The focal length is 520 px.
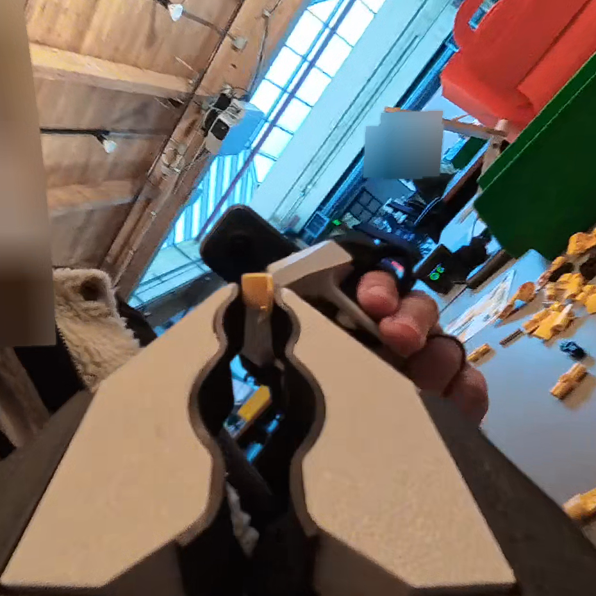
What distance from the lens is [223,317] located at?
11.7cm

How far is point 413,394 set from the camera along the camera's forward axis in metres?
0.095

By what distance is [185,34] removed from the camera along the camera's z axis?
4.805 m

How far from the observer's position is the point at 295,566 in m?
0.282

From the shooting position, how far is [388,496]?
7.4 cm

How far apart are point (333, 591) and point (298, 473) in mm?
17

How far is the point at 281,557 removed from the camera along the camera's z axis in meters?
0.289

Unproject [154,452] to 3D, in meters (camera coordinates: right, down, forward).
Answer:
(-0.023, 0.025, 0.079)

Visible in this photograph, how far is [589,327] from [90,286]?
1.115ft

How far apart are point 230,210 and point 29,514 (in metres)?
0.262

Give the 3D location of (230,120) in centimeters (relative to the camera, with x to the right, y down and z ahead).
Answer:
(-67.6, -162.1, 503.0)

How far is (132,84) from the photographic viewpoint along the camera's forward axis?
4228 millimetres

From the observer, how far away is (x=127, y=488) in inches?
2.85

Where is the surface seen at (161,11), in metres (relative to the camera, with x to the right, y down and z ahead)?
(-1.133, -2.253, 4.328)

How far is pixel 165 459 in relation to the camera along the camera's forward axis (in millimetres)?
78
